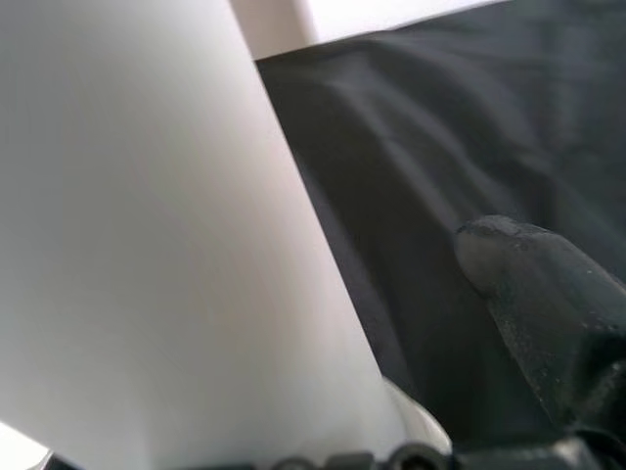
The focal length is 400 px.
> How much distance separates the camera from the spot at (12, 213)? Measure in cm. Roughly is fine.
Around 6 centimetres.
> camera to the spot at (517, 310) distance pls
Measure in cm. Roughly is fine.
Estimated at 7 centimetres.
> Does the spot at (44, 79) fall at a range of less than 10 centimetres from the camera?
yes
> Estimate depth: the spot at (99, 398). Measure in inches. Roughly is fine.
I'd say 3 inches.
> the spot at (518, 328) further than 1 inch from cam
yes
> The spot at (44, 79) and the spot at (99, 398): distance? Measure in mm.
Just about 57 millimetres.
